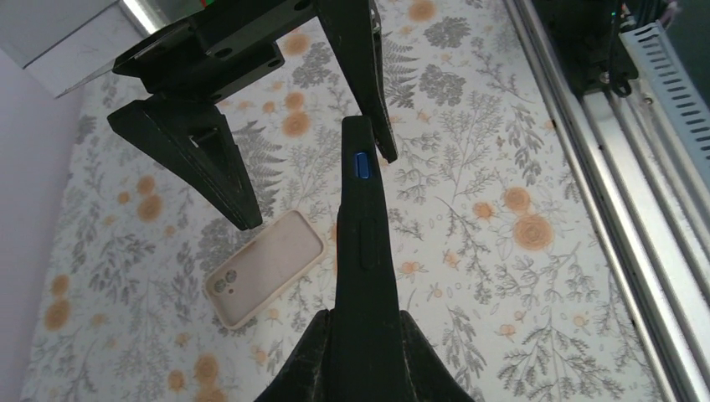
- What's the distance from my viewpoint to the cream phone case? A rough figure will do. Use a full sentence.
- The range from the camera to the cream phone case is 44 cm.
- How long does the cream phone case measure from end to end? A rough figure will do. Use a full sentence.
- End to end, the cream phone case spans about 15 cm.
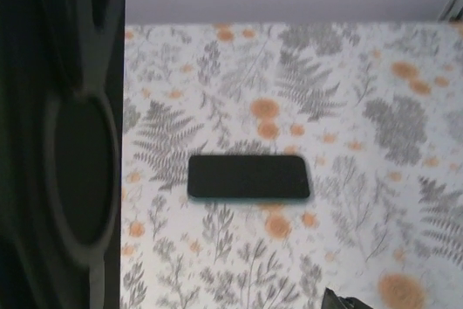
- What's the distance from my viewpoint to the black phone at (x=257, y=177)? A rough figure will do. Use a full sentence.
- The range from the camera to the black phone at (x=257, y=177) is 46 cm.
- How long does the black phone at (x=257, y=177) measure from end to end? A rough figure will do. Use a full sentence.
- End to end, the black phone at (x=257, y=177) spans about 15 cm.
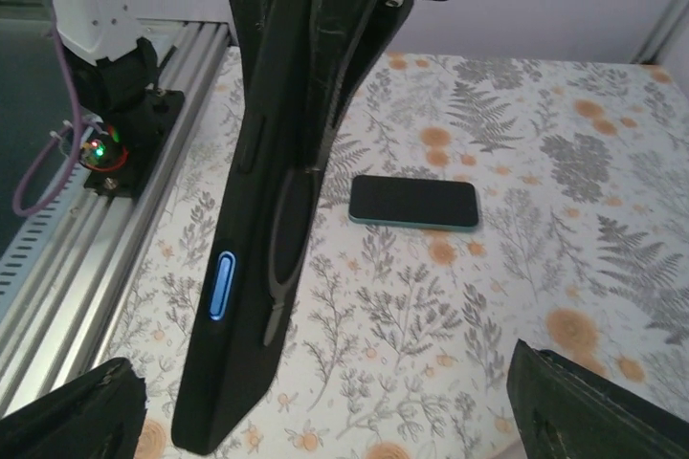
- What's the distance from my viewpoint to the black phone at (x=393, y=201)? A rough figure will do. Use a full sentence.
- The range from the camera to the black phone at (x=393, y=201) is 48 cm.
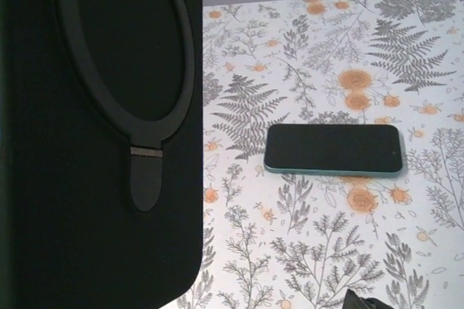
- What's the distance from my viewpoint to the dark phone at (x=85, y=66)? A rough figure will do. Use a full sentence.
- The range from the camera to the dark phone at (x=85, y=66) is 7 cm.
